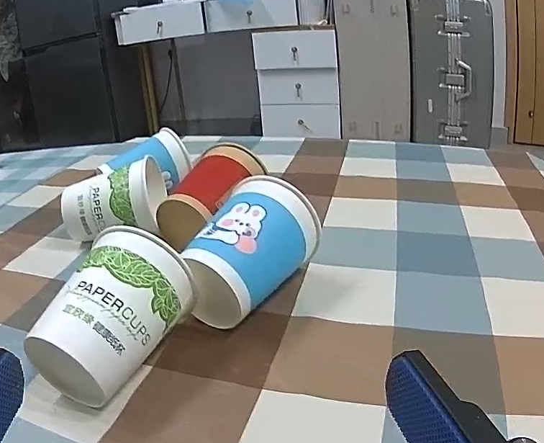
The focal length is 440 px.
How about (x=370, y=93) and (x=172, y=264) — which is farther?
(x=370, y=93)

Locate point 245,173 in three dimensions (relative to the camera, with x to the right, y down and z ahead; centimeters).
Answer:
(-2.2, -3.9, 36.7)

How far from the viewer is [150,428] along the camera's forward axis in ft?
0.672

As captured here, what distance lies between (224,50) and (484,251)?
7.542 ft

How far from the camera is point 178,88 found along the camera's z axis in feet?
8.430

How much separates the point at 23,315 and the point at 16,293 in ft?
0.118

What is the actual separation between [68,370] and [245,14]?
80.08 inches

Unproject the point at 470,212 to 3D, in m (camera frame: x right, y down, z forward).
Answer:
(0.209, -0.011, 0.432)

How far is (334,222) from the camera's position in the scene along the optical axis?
42.4 cm

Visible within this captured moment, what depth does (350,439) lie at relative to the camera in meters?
0.195

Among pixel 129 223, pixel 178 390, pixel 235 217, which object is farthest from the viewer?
pixel 129 223

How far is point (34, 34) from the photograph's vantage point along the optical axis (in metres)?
2.043

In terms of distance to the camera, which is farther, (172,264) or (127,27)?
(127,27)

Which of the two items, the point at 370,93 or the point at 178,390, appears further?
the point at 370,93

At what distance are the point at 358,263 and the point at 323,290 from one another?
5.0 cm

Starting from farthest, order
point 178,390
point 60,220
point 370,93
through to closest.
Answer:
1. point 370,93
2. point 60,220
3. point 178,390

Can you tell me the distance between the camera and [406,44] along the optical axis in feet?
5.965

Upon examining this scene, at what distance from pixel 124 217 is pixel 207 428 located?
0.207m

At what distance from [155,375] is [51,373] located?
61 mm

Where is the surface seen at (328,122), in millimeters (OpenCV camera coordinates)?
(285, -484, 2128)

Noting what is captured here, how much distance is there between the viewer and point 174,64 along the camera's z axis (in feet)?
8.194

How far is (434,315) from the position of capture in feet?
0.936

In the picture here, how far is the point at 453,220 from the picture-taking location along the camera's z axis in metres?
0.414
